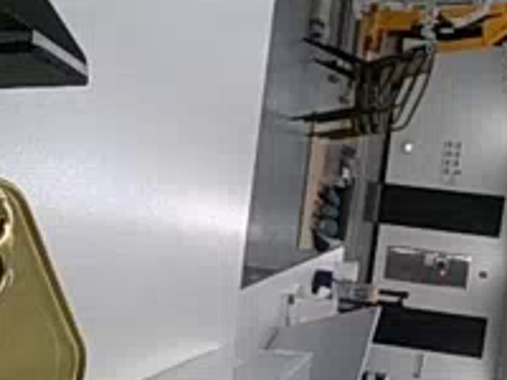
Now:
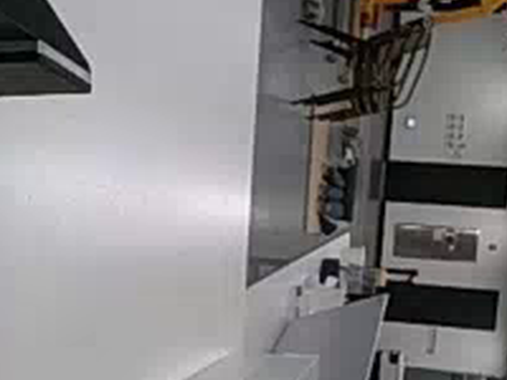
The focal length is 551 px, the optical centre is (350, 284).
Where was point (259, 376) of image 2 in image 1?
[251, 367]
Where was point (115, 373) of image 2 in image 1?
[103, 349]
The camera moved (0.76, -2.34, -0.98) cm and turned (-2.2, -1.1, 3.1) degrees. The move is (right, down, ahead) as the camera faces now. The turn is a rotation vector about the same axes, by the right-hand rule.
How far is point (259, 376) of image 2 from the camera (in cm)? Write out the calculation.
Match in image 1: (251, 367)
Lens distortion: small
With the camera's turn undone = (251, 367) rotated by (2.2, 1.1, -3.1) degrees = (266, 350)
Parallax in y = 350 - 376 = -26 px
Pixels from centre = 350 - 284 = 66 px
Depth = (focal length * move down - pixels from centre * move ahead) / parallax = (551 * (-2.34) - 66 * (-0.98)) / (-26) = (-1289.34 - (-64.68)) / (-26) = -1224.66 / (-26) = 47.1 cm
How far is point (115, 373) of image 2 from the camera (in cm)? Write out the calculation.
Match in image 1: (103, 349)
Lens distortion: small
With the camera's turn undone = (103, 349) rotated by (2.2, 1.1, -3.1) degrees = (120, 340)
Parallax in y = 340 - 373 = -33 px
Pixels from centre = 340 - 284 = 56 px
Depth = (focal length * move down - pixels from centre * move ahead) / parallax = (551 * (-2.34) - 56 * (-0.98)) / (-33) = (-1289.34 - (-54.88)) / (-33) = -1234.46 / (-33) = 37.4 cm
